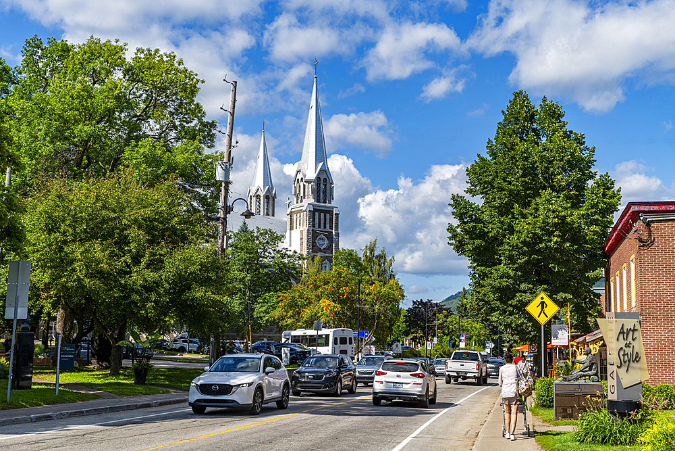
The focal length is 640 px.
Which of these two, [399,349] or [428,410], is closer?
[428,410]

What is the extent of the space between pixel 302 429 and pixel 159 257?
13010 mm

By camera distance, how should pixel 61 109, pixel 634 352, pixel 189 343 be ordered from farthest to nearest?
pixel 189 343, pixel 61 109, pixel 634 352

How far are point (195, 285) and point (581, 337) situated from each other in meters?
19.9

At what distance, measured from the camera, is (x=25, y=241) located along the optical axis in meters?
20.6

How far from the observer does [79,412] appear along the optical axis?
52.0 ft

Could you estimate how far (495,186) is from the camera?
33.4 m

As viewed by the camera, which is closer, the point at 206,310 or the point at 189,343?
the point at 206,310

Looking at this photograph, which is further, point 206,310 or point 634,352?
point 206,310

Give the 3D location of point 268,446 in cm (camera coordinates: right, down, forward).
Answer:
(-114, 369, 1077)

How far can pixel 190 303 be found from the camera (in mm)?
25000

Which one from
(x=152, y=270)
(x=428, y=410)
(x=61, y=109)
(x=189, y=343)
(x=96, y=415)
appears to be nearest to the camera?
(x=96, y=415)

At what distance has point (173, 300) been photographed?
980 inches

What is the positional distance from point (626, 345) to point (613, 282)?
2231cm

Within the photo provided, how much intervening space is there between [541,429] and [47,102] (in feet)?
87.5

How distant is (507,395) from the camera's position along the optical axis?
13.1 m

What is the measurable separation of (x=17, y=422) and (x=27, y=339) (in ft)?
19.0

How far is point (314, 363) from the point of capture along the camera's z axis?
24859 mm

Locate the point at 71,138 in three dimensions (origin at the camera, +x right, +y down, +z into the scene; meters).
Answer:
(-12.93, -4.19, 31.30)

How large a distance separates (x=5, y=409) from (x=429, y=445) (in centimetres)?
1016

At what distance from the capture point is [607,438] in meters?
10.8

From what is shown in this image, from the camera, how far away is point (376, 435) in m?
13.2

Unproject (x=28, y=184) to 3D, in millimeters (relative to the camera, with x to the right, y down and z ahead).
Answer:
(-14468, -1925, 30141)
